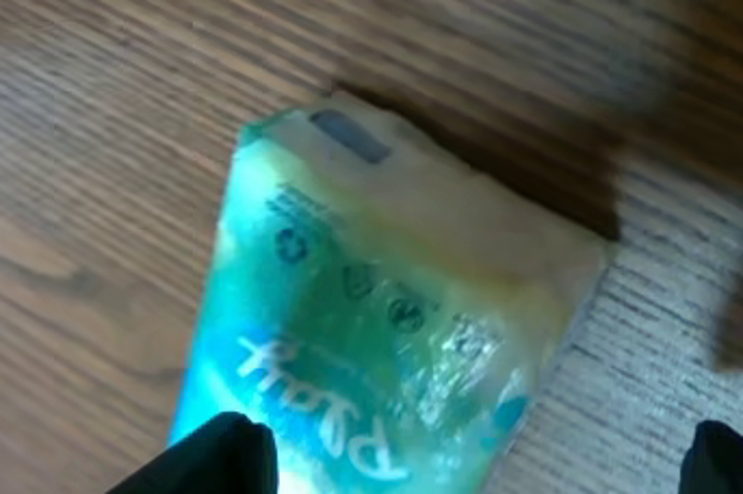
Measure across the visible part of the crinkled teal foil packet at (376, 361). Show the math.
Physical span: about 4.9 cm
Edge pixels: (212, 266), (510, 439)
Span in pixels = sqrt((510 - 212)^2 + (439 - 266)^2) = 345 px
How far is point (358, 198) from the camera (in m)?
0.09
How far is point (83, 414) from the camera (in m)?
0.19
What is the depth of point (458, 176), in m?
0.11
